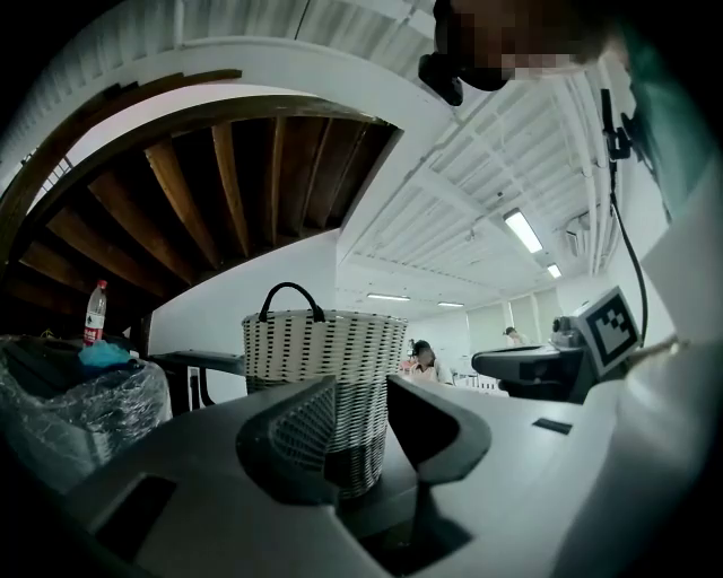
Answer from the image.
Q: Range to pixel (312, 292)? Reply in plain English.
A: In camera coordinates, pixel (312, 292) has a depth of 1.76 m.
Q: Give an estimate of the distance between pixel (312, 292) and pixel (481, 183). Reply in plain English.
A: The segment joining pixel (312, 292) and pixel (481, 183) has a length of 2.10 m.
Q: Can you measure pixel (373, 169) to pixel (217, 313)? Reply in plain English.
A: The estimated distance from pixel (217, 313) to pixel (373, 169) is 1.88 m.
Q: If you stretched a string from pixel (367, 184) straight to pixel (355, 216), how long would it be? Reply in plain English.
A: The vector from pixel (367, 184) to pixel (355, 216) has a length of 0.38 m.
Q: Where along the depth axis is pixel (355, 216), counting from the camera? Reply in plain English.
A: The range from the camera to pixel (355, 216) is 1.66 m.
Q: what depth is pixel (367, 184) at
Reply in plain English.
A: The image puts pixel (367, 184) at a depth of 1.34 m.
